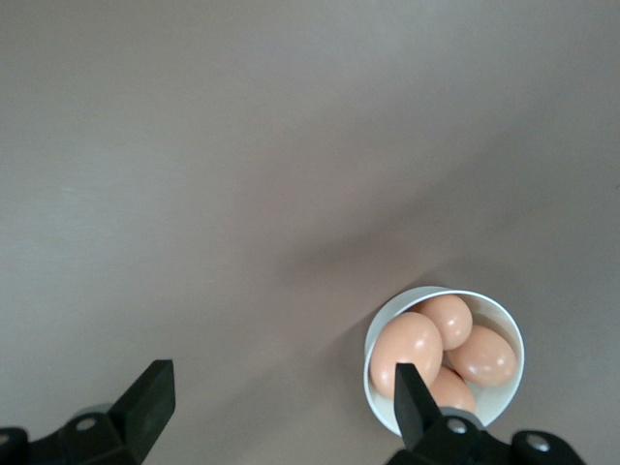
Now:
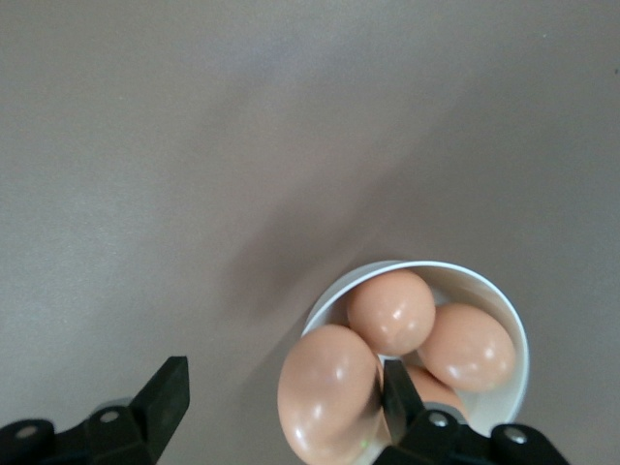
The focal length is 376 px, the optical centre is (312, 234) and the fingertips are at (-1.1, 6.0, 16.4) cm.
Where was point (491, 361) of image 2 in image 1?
[500, 367]
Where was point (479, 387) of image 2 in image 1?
[486, 383]
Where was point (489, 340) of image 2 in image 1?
[501, 353]
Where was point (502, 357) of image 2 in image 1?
[508, 366]
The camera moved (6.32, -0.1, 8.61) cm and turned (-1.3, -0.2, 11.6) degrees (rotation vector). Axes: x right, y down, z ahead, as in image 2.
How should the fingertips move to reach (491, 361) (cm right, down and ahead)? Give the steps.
In image 1: (500, 367)
Lens distortion: small
Without the rotation = (500, 367) rotated by (1.3, 0.2, -11.6) degrees = (522, 317)
Shift in y = 317 - 361 = -44 px
Pixels from centre = 317 - 234 = 83 px
Depth = (focal length × move down - pixels from centre × move ahead) / shift = (376 × (-0.1) - 83 × 8.61) / (-44) = (-37.6 - 714.63) / (-44) = -752.23 / (-44) = 17.1 cm
Right of the camera = (x - centre x) × depth / focal length = (491 - 312) × 17.1 / 376 = 8.1 cm
Down from the camera = (y - centre y) × depth / focal length = (361 - 234) × 17.1 / 376 = 5.8 cm
Offset = (right, down, depth) - fingertips = (8.1, 5.8, 17.1) - (-1.1, 6.0, 16.4) = (9.2, -0.2, 0.7) cm
Between the fingers? no
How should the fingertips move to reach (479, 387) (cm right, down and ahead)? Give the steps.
In image 1: (486, 383)
Lens distortion: small
Without the rotation = (486, 383) rotated by (1.3, 0.2, -11.6) degrees = (512, 336)
Shift in y = 336 - 387 = -51 px
Pixels from centre = 336 - 234 = 102 px
Depth = (focal length × move down - pixels from centre × move ahead) / shift = (376 × (-0.1) - 102 × 8.61) / (-51) = (-37.6 - 878.22) / (-51) = -915.82 / (-51) = 18.0 cm
Right of the camera ≈ 8.1 cm
Down from the camera ≈ 7.5 cm
Offset = (right, down, depth) - fingertips = (8.1, 7.5, 18.0) - (-1.1, 6.0, 16.4) = (9.2, 1.5, 1.6) cm
Between the fingers? no
